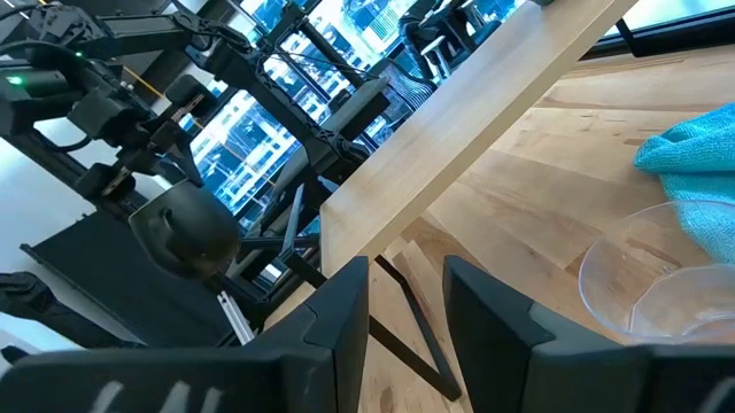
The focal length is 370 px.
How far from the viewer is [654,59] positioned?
0.42 m

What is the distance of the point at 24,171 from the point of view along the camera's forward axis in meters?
2.84

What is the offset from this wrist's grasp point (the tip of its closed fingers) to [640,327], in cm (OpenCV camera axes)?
(13.5, 4.8, 9.3)

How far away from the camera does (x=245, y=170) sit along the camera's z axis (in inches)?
137.02

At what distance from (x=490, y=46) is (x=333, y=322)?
15.07 inches

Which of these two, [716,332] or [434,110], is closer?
[716,332]

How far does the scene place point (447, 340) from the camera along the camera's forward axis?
1.146 feet

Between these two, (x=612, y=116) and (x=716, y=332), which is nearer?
(x=716, y=332)

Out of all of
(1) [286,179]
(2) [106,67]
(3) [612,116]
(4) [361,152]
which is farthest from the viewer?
(1) [286,179]

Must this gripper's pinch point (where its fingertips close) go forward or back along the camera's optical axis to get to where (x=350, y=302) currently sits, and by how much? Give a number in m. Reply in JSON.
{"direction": "back", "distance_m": 0.035}

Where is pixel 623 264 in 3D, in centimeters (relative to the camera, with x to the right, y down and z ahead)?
(18.2, 4.2, 27.0)

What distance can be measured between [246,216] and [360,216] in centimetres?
350.2

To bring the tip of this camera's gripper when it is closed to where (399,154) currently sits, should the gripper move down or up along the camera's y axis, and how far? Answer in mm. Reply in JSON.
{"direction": "up", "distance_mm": 68}

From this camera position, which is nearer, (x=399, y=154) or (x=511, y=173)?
(x=399, y=154)

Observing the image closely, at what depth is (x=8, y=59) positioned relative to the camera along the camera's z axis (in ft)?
1.22

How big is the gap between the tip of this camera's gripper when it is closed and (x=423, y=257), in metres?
0.39

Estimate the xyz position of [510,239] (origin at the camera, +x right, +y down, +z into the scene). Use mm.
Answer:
(140, 33, 384)

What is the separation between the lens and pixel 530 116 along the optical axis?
1.792 feet

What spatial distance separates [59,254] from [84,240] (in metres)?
0.17

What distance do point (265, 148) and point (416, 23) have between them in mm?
1707

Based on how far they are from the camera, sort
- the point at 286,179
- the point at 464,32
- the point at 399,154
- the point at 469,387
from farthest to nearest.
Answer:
the point at 464,32 → the point at 286,179 → the point at 399,154 → the point at 469,387

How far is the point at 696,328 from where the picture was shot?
19.8 cm

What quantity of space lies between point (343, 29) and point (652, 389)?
372.0cm

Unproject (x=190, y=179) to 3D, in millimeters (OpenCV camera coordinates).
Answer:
(-222, -33, 444)

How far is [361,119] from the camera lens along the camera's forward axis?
1040 millimetres

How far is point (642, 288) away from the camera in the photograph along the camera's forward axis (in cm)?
24.6

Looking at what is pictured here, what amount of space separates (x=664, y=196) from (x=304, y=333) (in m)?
0.33
